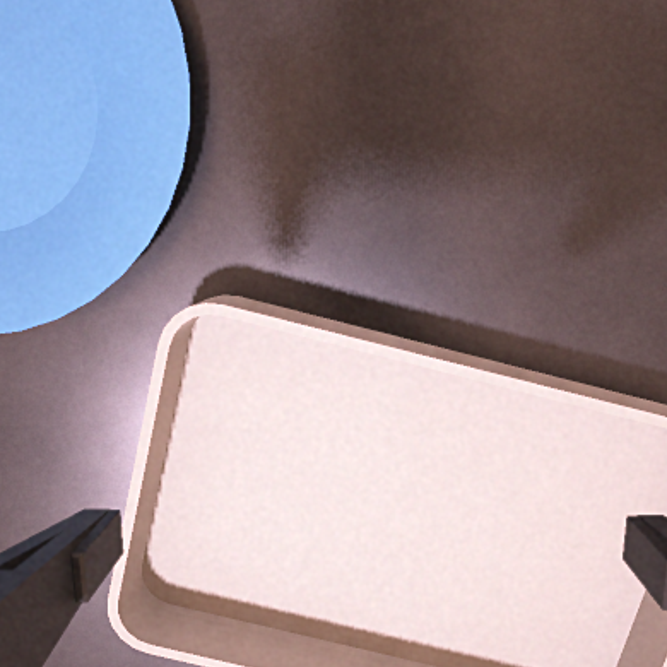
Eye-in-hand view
How much does the wrist need to advance for the fingertips to be even with the tray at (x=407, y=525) (mm)? No need to be exact. Digits only.
Answer: 119
Do I correct left or right to get aligned with the tray?
Answer: right
Give me the range from the camera to the surface at (x=101, y=471). Answer in mm. No need to be exact. Digits only.
Answer: 239
sideways move needed to align with the surface at (x=101, y=471) (mm)? No need to be exact. Digits only. Positive means right.
Answer: -101
